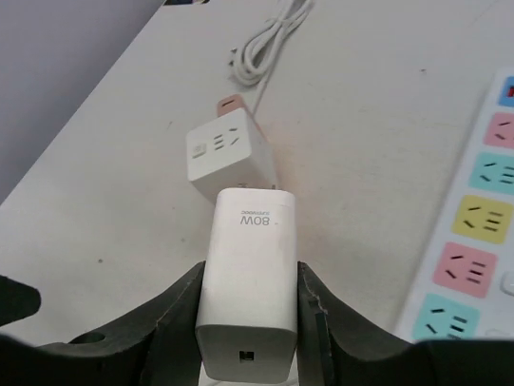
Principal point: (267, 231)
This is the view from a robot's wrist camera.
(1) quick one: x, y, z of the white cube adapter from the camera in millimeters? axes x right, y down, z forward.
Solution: (-29, -60, 297)
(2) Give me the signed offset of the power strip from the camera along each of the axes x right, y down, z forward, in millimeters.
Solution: (167, -14, 265)
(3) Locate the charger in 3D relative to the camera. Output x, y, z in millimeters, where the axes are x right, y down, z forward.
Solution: (-6, 13, 119)
